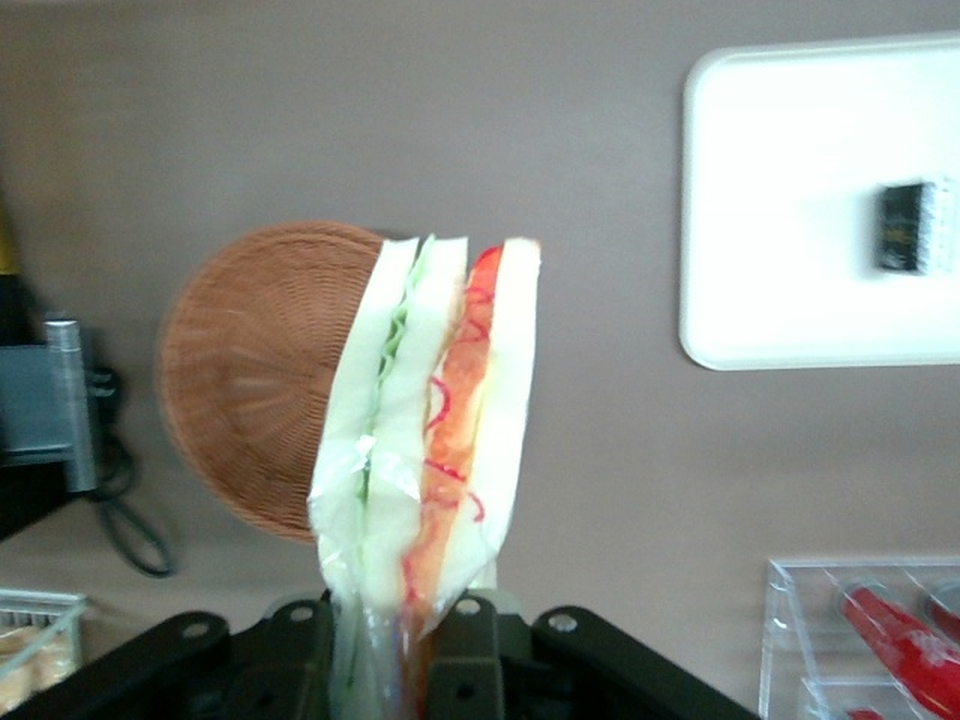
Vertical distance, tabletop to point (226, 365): 1.6 centimeters
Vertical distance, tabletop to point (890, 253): 1.8 centimeters
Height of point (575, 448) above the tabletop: 0.0 centimeters
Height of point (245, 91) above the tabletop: 0.0 centimeters
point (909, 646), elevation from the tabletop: 9.2 centimeters
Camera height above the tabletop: 53.7 centimeters
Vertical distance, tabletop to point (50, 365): 5.9 centimeters
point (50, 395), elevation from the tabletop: 6.0 centimeters
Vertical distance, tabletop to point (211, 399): 2.6 centimeters
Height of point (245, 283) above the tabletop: 2.8 centimeters
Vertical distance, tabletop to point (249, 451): 1.8 centimeters
